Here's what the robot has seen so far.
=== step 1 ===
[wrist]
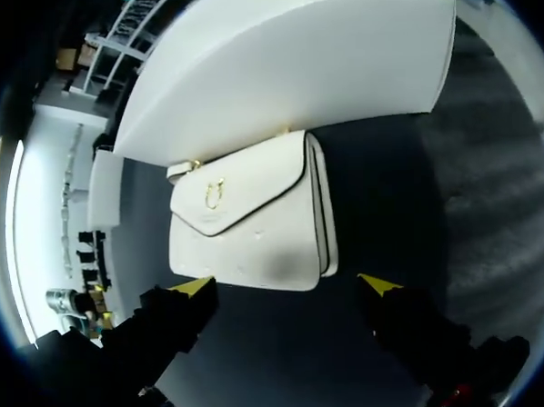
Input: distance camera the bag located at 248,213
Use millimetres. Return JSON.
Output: {"answer_mm": 155}
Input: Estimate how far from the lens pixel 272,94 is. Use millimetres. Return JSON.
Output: {"answer_mm": 148}
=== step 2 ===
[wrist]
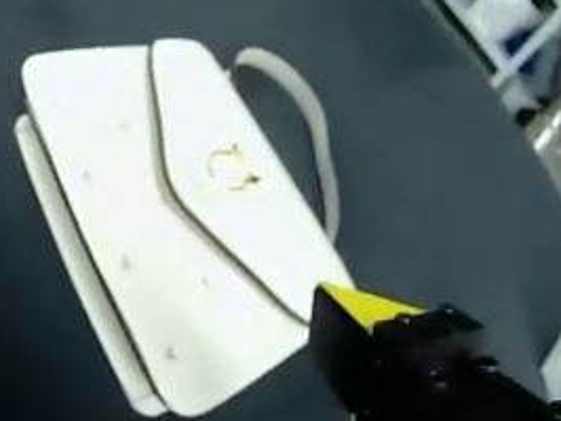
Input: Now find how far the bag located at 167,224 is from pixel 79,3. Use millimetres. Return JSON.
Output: {"answer_mm": 228}
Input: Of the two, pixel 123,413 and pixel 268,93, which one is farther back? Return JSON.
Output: {"answer": "pixel 268,93"}
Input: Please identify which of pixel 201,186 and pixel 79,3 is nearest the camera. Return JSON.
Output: {"answer": "pixel 201,186"}
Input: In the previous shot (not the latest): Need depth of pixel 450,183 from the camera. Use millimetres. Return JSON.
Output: {"answer_mm": 119}
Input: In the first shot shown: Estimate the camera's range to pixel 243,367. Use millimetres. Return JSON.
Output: {"answer_mm": 226}
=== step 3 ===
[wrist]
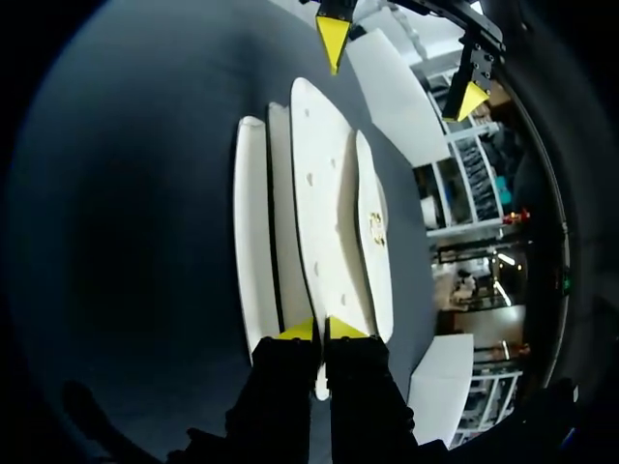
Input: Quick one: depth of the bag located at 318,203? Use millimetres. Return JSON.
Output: {"answer_mm": 113}
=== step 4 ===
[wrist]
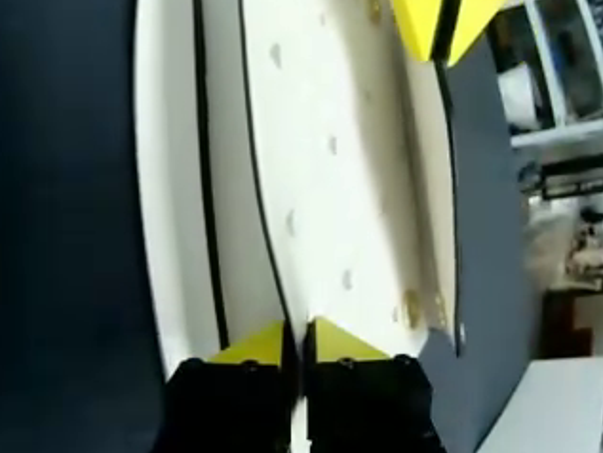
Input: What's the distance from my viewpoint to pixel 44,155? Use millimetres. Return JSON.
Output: {"answer_mm": 109}
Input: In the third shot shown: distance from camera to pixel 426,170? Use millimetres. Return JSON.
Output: {"answer_mm": 2519}
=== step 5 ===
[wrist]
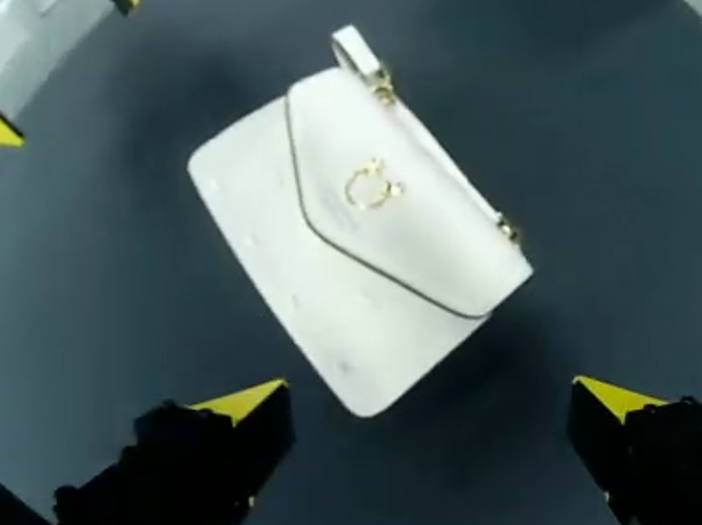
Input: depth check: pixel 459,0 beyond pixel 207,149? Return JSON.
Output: {"answer": true}
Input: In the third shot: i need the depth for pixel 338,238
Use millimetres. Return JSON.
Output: {"answer_mm": 126}
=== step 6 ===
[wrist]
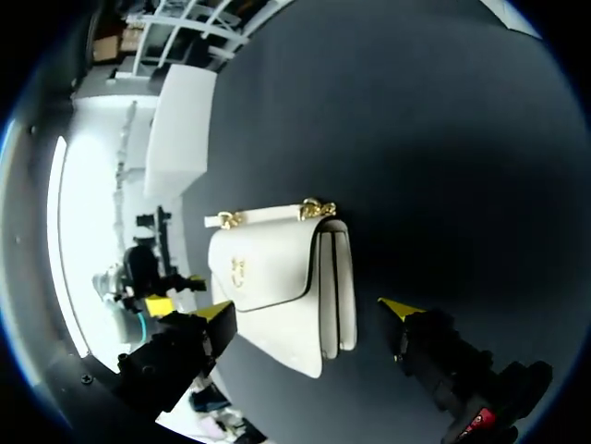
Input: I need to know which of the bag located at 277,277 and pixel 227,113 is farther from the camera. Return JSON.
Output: {"answer": "pixel 227,113"}
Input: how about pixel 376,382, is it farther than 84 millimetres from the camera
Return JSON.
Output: {"answer": true}
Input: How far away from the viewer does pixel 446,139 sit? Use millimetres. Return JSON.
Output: {"answer_mm": 106}
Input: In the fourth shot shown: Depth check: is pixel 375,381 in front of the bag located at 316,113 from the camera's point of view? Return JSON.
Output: {"answer": true}
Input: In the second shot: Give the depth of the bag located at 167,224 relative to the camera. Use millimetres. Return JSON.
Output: {"answer_mm": 209}
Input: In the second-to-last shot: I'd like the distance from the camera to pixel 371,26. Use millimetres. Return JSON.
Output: {"answer_mm": 315}
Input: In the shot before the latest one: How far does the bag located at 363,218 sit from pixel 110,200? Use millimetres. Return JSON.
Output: {"answer_mm": 276}
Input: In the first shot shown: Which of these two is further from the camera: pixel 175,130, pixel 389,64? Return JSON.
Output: {"answer": "pixel 175,130"}
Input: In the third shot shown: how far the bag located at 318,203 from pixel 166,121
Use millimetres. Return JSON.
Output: {"answer_mm": 122}
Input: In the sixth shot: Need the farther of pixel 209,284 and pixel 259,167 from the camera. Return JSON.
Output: {"answer": "pixel 209,284"}
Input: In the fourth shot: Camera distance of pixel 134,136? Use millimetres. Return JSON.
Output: {"answer_mm": 133}
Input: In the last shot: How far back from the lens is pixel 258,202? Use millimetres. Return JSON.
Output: {"answer_mm": 261}
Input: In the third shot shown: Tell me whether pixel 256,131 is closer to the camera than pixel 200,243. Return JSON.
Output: {"answer": false}
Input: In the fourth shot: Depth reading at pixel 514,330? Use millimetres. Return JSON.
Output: {"answer_mm": 506}
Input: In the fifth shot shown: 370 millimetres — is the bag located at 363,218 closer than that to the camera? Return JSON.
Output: {"answer": true}
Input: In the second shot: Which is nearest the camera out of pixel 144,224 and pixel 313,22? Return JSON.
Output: {"answer": "pixel 144,224"}
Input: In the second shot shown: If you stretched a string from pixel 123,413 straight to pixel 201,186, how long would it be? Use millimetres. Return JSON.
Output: {"answer_mm": 130}
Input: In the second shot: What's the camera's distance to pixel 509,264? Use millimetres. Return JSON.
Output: {"answer_mm": 436}
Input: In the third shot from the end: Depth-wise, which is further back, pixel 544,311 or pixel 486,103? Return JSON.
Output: {"answer": "pixel 544,311"}
